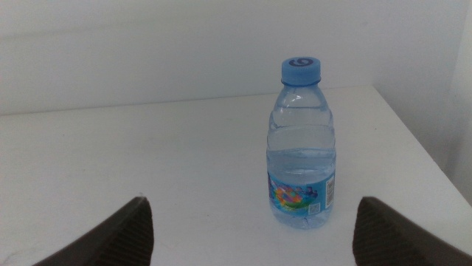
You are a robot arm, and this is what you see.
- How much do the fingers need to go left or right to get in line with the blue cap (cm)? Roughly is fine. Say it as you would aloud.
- Four centimetres to the right.
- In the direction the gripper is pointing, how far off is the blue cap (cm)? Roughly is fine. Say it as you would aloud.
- Fifteen centimetres.
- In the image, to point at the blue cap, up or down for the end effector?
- Up.
